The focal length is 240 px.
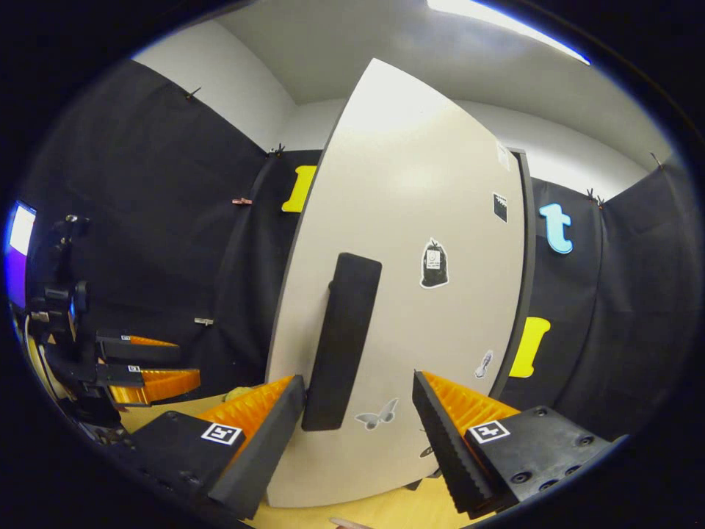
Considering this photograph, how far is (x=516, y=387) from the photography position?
1.922 ft

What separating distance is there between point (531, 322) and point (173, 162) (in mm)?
1672

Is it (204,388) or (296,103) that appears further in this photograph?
(296,103)

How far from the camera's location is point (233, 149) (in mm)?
1061

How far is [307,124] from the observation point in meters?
1.71

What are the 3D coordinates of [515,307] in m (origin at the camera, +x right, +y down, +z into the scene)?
(0.244, 0.071, 0.285)

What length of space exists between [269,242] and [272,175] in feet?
1.55

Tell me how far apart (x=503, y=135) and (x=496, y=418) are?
182.8cm

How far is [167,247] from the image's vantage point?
2.553 ft

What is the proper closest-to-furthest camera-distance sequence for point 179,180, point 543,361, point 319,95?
point 543,361
point 179,180
point 319,95

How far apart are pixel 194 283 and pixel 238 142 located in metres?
0.93

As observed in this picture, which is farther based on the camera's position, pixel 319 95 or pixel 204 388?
pixel 319 95

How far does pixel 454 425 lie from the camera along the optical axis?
0.07m

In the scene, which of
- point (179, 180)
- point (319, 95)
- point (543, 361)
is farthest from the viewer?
point (319, 95)

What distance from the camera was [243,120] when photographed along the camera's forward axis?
1428mm

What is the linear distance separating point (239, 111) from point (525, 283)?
2.18m

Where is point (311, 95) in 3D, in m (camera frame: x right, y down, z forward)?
(-0.434, -1.990, 1.810)

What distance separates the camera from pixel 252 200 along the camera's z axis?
115.1 centimetres

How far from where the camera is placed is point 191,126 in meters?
0.80

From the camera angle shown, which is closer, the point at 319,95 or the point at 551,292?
the point at 551,292

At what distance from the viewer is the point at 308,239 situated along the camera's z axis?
0.14 meters

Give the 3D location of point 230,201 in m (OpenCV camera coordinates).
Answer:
(-0.630, -0.371, 1.060)

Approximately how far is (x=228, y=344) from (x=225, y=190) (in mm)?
859
